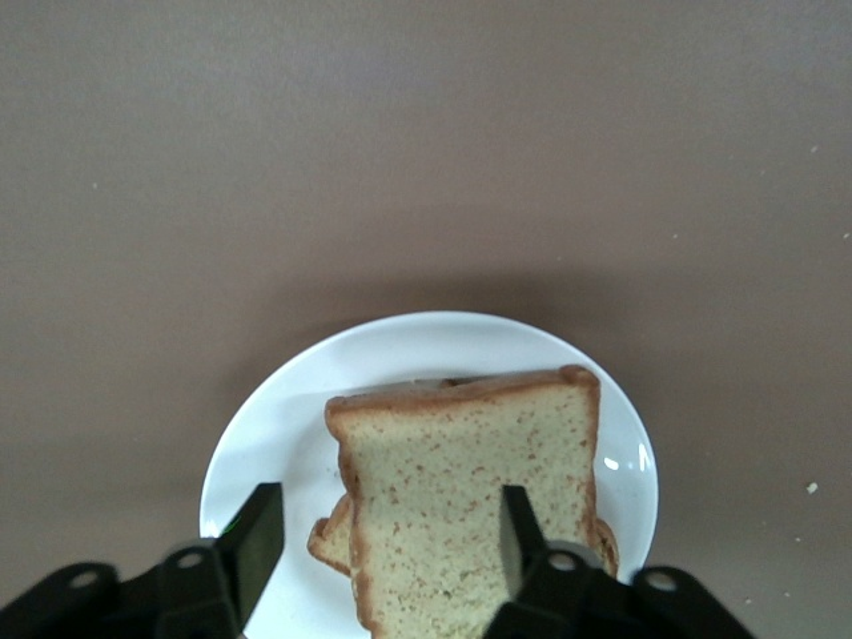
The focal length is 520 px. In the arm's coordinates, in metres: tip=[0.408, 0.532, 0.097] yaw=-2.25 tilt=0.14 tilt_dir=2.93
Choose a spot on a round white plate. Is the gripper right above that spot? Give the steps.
Round white plate: pixel (401, 334)
Where the gripper would land: (393, 440)
Offset right in the image: about 0.004 m
Offset up in the image: about 0.038 m
Image right, in the arm's axes = (cos(yaw), sin(yaw)) = (cos(-2.25), sin(-2.25)) = (-0.628, -0.778)
Image up, in the arm's axes = (-sin(yaw), cos(yaw)) = (0.778, -0.628)
Move = offset right * image right + offset up * image up = 0.004 * (-0.628, -0.778) + 0.038 * (0.778, -0.628) = (0.027, -0.027) m
Goal = tip + move = (0.408, 0.532) + (0.027, -0.027) = (0.435, 0.505) m
Distance to move = sqrt(0.027^2 + (-0.027)^2) = 0.038 m
Lined up (within 0.02 m)? 0.038 >= 0.02, so no
